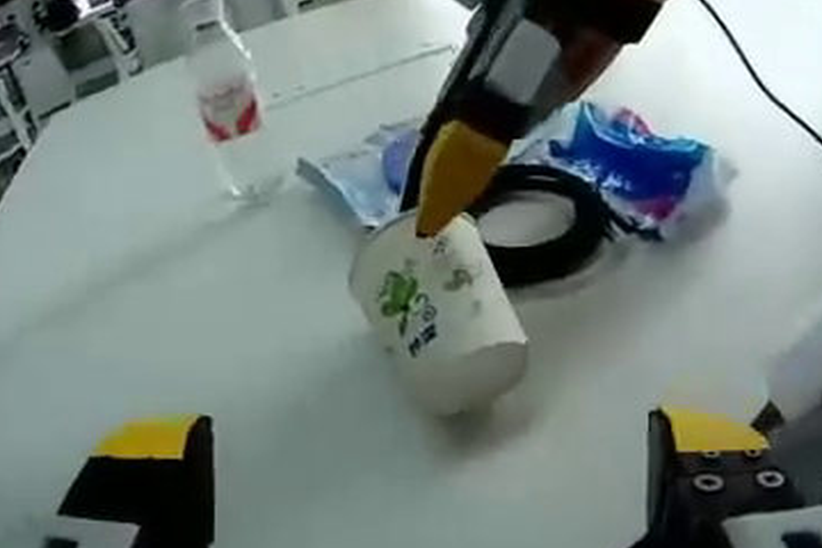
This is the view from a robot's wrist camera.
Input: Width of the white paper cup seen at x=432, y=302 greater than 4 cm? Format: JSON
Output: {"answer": true}
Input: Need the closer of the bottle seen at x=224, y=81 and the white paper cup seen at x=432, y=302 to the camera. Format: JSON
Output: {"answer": "white paper cup"}
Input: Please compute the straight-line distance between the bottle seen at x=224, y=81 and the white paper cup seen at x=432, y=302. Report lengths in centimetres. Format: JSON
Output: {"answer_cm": 24.2}
